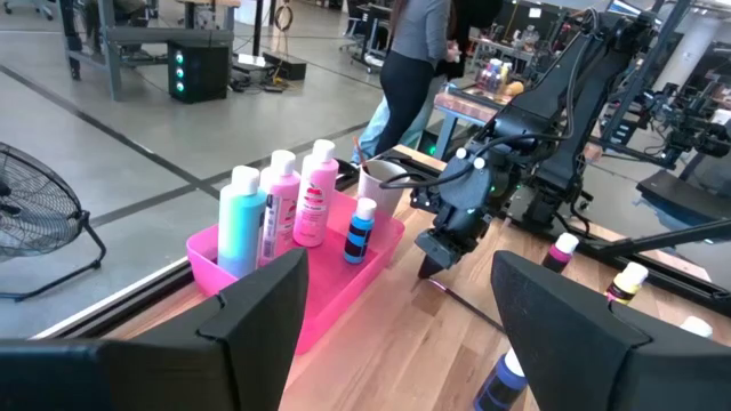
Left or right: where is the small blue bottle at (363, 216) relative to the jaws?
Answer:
Left.
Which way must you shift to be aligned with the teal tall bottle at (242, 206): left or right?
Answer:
Left.
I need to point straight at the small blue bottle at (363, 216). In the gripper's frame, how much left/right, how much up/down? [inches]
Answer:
Left: 0.7in / down: 5.2in.
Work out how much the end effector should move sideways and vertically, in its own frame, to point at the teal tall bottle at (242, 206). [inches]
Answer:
Left: 5.6in / down: 3.0in.
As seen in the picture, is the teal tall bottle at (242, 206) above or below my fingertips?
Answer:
Above.
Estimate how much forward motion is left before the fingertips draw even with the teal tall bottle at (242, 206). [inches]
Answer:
10.6in.
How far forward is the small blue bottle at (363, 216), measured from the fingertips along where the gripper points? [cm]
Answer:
38.9cm.
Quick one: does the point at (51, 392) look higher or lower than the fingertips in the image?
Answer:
Lower.
